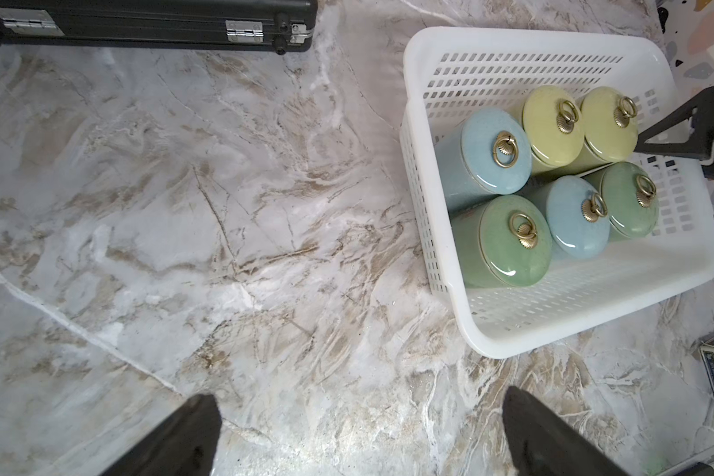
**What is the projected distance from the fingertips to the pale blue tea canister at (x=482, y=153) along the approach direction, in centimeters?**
20.3

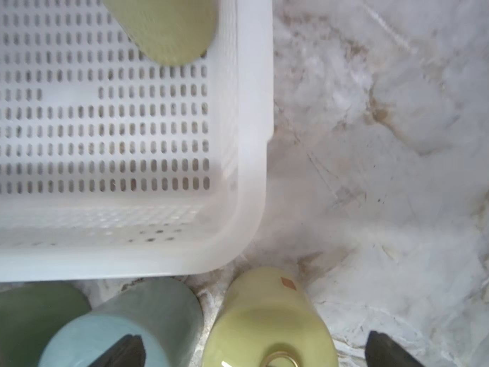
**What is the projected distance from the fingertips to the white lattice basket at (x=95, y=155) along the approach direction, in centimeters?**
15.2

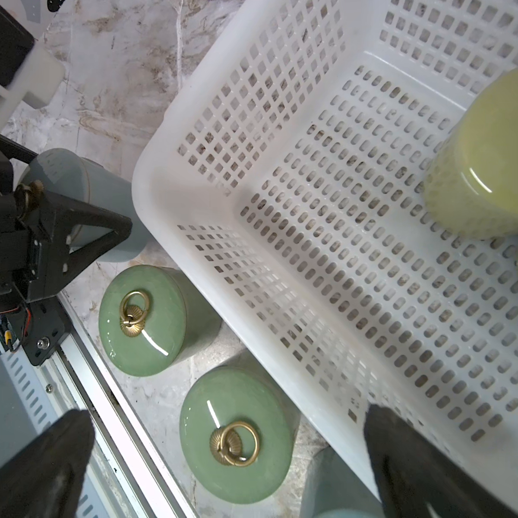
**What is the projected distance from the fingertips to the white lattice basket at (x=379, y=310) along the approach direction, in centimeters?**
13.9

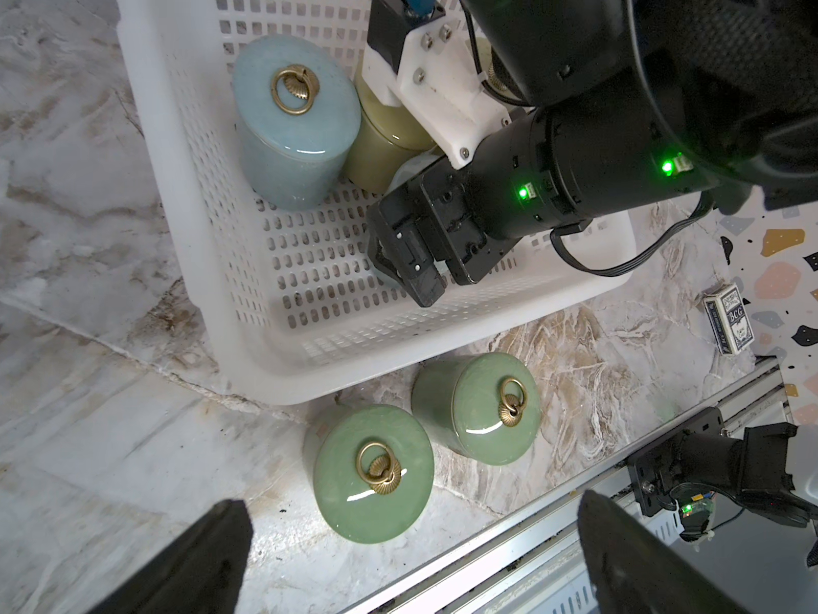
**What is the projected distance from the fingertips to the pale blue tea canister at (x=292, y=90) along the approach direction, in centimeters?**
18.1

